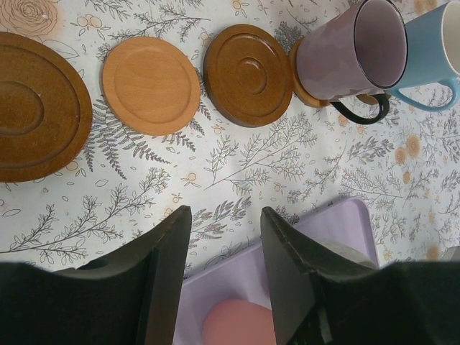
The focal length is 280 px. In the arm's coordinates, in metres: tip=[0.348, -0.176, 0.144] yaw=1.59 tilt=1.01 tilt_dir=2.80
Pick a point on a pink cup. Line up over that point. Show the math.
Pink cup: at (237, 324)
Going straight down, the gripper lands at: (158, 200)
Offset right in the image ≈ 0.055 m
Offset up in the image ≈ -0.105 m
Image right, in the arm's axes = (cos(yaw), sin(yaw)) = (cos(1.59), sin(1.59)) = (-0.019, 1.000)
Image up, in the arm's axes = (-sin(yaw), cos(yaw)) = (-1.000, -0.019)
Move = offset right × image right + offset up × image up = 0.055 × (-0.019, 1.000) + (-0.105) × (-1.000, -0.019) = (0.104, 0.057) m
New position = tip + move = (0.348, -0.176) + (0.104, 0.057) = (0.452, -0.119) m
Length of the move = √(0.104² + 0.057²) = 0.119 m
Already lined up (within 0.02 m)? 0.119 ≥ 0.02, so no
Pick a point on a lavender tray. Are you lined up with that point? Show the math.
Lavender tray: at (338, 230)
Going straight down, the gripper lands at: (158, 200)
Offset right in the image ≈ 0.241 m
Offset up in the image ≈ -0.045 m
Image right, in the arm's axes = (cos(yaw), sin(yaw)) = (cos(1.59), sin(1.59)) = (-0.019, 1.000)
Image up, in the arm's axes = (-sin(yaw), cos(yaw)) = (-1.000, -0.019)
Move = offset right × image right + offset up × image up = 0.241 × (-0.019, 1.000) + (-0.045) × (-1.000, -0.019) = (0.040, 0.242) m
New position = tip + move = (0.348, -0.176) + (0.040, 0.242) = (0.388, 0.066) m
Length of the move = √(0.040² + 0.242²) = 0.245 m
Lined up (within 0.02 m)? 0.245 ≥ 0.02, so no
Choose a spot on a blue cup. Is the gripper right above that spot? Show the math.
Blue cup: at (431, 43)
Going straight down, the gripper lands at: (158, 200)
Offset right in the image ≈ 0.266 m
Offset up in the image ≈ 0.171 m
Image right, in the arm's axes = (cos(yaw), sin(yaw)) = (cos(1.59), sin(1.59)) = (-0.019, 1.000)
Image up, in the arm's axes = (-sin(yaw), cos(yaw)) = (-1.000, -0.019)
Move = offset right × image right + offset up × image up = 0.266 × (-0.019, 1.000) + 0.171 × (-1.000, -0.019) = (-0.176, 0.263) m
New position = tip + move = (0.348, -0.176) + (-0.176, 0.263) = (0.172, 0.087) m
Length of the move = √((-0.176)² + 0.263²) = 0.316 m
Lined up (within 0.02 m)? 0.316 ≥ 0.02, so no
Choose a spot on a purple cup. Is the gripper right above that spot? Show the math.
Purple cup: at (352, 50)
Going straight down, the gripper lands at: (158, 200)
Offset right in the image ≈ 0.152 m
Offset up in the image ≈ 0.140 m
Image right, in the arm's axes = (cos(yaw), sin(yaw)) = (cos(1.59), sin(1.59)) = (-0.019, 1.000)
Image up, in the arm's axes = (-sin(yaw), cos(yaw)) = (-1.000, -0.019)
Move = offset right × image right + offset up × image up = 0.152 × (-0.019, 1.000) + 0.140 × (-1.000, -0.019) = (-0.143, 0.149) m
New position = tip + move = (0.348, -0.176) + (-0.143, 0.149) = (0.205, -0.027) m
Length of the move = √((-0.143)² + 0.149²) = 0.207 m
Lined up (within 0.02 m)? 0.207 ≥ 0.02, so no
